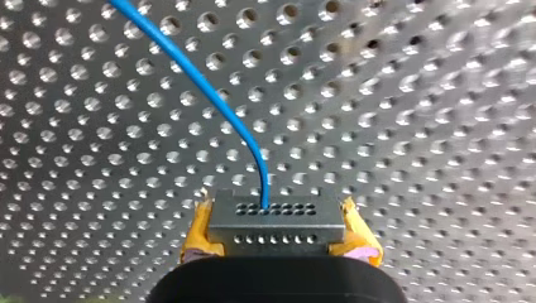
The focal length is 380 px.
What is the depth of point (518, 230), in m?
0.247
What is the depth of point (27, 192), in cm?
28.0
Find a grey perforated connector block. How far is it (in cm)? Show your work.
Pixel: (292, 229)
Opposite edges: (210, 223), (343, 223)
Size in pixels = 343 - 210 = 133 px
Actual size ≈ 4.0 cm
Distance = focal length · actual size / size in pixels = 380 · 4.0 / 133 = 11.4 cm
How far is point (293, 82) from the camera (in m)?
0.204
